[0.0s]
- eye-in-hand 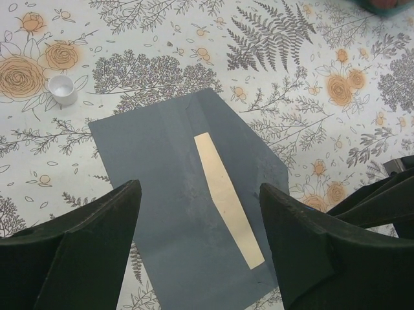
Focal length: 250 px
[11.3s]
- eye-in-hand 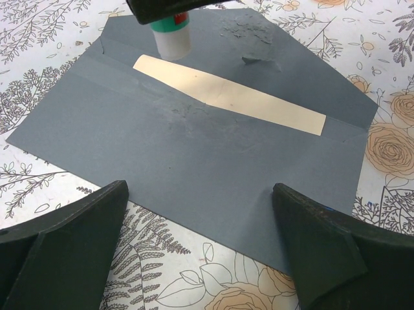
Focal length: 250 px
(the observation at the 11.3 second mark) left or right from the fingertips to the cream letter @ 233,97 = right
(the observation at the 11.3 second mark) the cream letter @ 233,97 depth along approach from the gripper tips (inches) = 2.7
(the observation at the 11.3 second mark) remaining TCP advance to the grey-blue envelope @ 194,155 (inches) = 0.9
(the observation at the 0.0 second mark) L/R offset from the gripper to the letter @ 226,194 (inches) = right 1.0
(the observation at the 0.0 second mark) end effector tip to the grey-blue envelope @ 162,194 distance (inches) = 3.9
